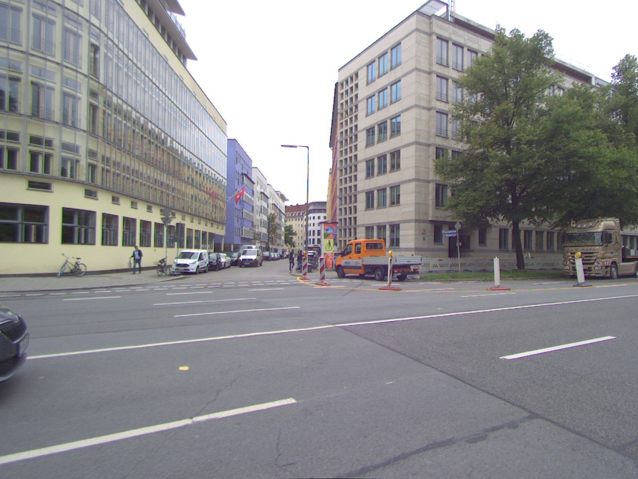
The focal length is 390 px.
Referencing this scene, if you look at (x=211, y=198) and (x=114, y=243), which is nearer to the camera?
(x=114, y=243)

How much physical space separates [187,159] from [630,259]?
37863 millimetres

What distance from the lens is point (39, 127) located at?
21.0 metres

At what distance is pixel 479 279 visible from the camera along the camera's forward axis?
20371 millimetres

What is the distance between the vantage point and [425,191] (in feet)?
109

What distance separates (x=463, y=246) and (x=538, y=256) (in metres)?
8.08

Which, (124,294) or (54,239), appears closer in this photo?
(124,294)

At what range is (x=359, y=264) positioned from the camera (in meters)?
23.3

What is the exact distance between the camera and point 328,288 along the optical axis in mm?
14484

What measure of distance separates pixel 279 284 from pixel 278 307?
7376mm

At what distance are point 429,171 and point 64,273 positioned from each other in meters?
26.7

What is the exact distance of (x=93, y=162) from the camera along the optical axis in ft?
78.5

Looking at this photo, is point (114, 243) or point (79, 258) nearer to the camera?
point (79, 258)

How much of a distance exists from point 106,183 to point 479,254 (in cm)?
2898

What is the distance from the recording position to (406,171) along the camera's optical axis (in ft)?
110

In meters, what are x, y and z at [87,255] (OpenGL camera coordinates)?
(-13.44, -0.90, -23.41)

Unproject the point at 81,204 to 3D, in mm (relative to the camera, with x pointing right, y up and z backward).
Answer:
(-13480, 1907, -22943)

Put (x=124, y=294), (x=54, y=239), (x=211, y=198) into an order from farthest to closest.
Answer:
(x=211, y=198)
(x=54, y=239)
(x=124, y=294)

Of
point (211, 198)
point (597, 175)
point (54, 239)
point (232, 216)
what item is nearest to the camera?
point (54, 239)

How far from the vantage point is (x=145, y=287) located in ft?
50.2

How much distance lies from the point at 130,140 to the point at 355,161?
2143 cm

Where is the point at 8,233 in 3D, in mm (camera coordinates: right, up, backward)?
(-15505, 294, -20340)

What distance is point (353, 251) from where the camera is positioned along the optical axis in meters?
23.7
